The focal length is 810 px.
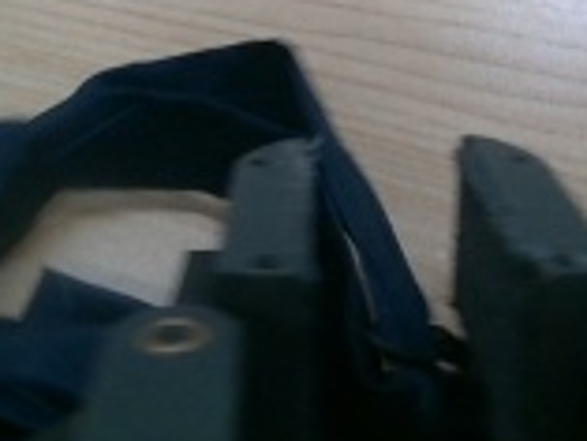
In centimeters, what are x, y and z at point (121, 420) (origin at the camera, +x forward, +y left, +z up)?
(6.2, 1.3, -1.5)

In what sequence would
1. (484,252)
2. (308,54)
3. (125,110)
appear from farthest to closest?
(308,54) > (125,110) > (484,252)

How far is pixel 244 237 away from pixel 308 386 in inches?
0.61

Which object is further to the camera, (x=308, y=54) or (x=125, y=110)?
(x=308, y=54)

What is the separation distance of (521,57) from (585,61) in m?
0.011

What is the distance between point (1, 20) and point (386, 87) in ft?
0.237

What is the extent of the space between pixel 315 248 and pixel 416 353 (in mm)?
20

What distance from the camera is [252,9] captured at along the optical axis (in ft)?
0.489

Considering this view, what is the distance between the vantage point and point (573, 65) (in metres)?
0.140

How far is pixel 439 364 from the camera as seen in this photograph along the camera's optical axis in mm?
94

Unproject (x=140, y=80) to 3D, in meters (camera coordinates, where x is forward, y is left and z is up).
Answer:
(0.112, 0.021, 0.020)

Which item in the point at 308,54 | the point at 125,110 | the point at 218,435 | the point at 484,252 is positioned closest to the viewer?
the point at 218,435

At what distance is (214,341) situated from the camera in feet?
0.231

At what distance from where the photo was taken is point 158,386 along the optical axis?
0.066 metres

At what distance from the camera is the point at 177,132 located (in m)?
0.112

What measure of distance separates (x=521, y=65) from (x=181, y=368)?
0.316ft

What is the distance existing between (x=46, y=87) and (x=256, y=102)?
0.046 metres

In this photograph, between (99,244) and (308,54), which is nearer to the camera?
(99,244)

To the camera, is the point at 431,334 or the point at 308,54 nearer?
the point at 431,334

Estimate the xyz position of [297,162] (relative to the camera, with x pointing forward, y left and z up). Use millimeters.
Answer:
(93, -1, 7)

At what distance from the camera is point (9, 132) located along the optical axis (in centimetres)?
11.4

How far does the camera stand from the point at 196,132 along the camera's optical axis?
0.112 meters

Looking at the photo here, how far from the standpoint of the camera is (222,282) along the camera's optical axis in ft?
0.243
